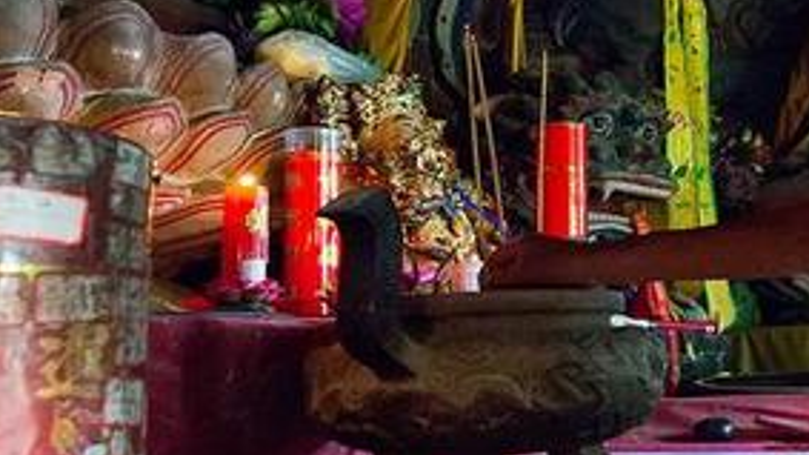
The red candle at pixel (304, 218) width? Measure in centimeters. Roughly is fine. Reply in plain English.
The width across the red candle at pixel (304, 218) works out to 6 cm.
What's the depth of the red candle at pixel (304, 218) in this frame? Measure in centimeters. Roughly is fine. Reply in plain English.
The camera sees the red candle at pixel (304, 218) at a depth of 132 cm.
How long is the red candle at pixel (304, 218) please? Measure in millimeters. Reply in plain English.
The actual length of the red candle at pixel (304, 218) is close to 213 mm.
